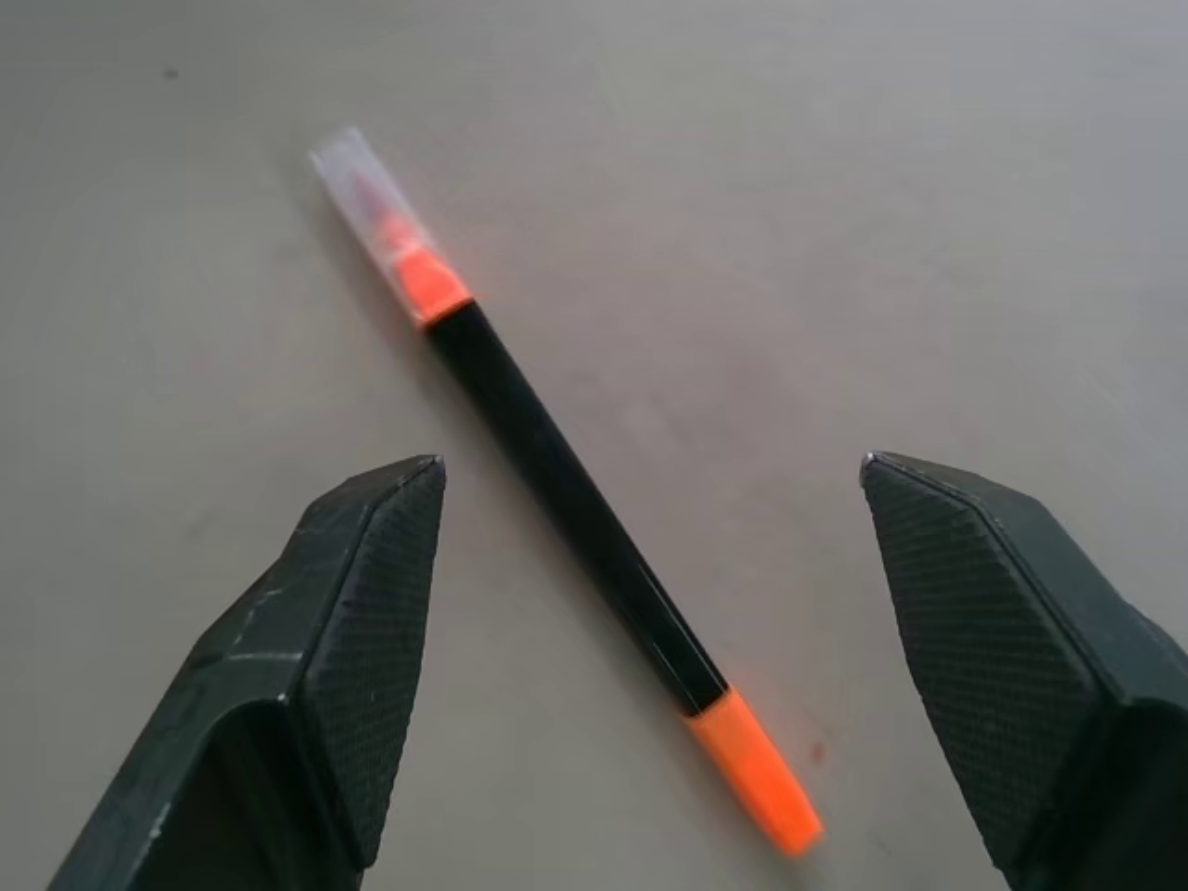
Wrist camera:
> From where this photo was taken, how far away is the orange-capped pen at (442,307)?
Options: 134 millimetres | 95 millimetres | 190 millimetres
134 millimetres
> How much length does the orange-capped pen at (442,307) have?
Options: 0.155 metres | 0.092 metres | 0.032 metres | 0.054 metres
0.155 metres
